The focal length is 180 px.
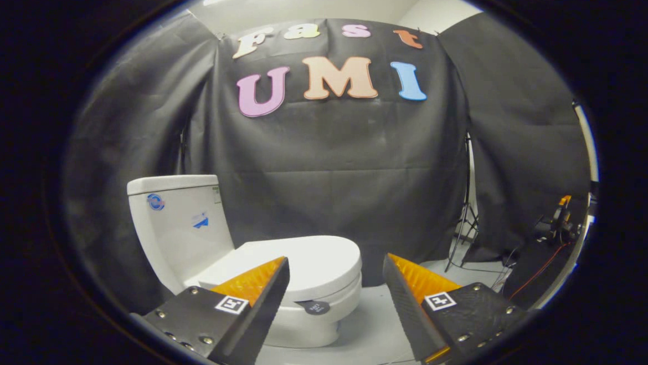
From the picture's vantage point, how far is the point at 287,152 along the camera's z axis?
76.8 centimetres

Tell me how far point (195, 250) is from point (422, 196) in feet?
2.941

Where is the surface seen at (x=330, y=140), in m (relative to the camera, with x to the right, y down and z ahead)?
(0.025, -0.205, 0.757)

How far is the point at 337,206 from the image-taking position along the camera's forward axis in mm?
763

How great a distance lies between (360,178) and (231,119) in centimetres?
70.9

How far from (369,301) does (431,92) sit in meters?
1.202

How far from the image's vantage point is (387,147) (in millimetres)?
734

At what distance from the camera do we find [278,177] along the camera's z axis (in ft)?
2.543

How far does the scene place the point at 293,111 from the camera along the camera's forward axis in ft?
2.477

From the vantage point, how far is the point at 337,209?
2.504ft

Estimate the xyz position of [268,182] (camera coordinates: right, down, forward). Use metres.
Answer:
(-0.248, 0.000, 0.782)

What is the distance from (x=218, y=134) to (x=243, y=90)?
0.959ft

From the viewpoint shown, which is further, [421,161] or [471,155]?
[471,155]

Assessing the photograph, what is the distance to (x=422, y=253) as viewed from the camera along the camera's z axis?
0.830 meters

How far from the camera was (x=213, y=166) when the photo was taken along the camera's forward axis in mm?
779

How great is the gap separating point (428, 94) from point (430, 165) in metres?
0.425

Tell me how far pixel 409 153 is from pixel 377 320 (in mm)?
827

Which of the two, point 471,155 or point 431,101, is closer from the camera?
point 431,101

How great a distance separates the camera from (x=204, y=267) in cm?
37.4

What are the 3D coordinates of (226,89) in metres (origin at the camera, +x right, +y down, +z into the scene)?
(-0.547, -0.588, 0.768)
